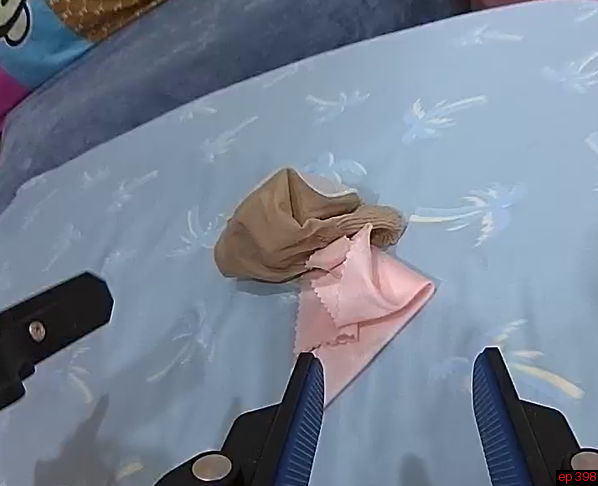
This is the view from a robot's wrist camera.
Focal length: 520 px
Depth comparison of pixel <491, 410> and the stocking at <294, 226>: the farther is the stocking at <294, 226>.
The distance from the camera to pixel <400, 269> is 23.1 centimetres.
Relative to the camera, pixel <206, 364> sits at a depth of 25.5 centimetres.
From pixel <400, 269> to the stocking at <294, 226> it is 5.2 centimetres.
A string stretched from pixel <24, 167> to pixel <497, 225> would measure 60.3 centimetres.
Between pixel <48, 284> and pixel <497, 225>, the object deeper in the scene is pixel <48, 284>.
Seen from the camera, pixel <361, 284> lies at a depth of 22.3 centimetres.
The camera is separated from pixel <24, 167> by 61.2 centimetres.
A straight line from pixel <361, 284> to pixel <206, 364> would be 9.2 centimetres long.
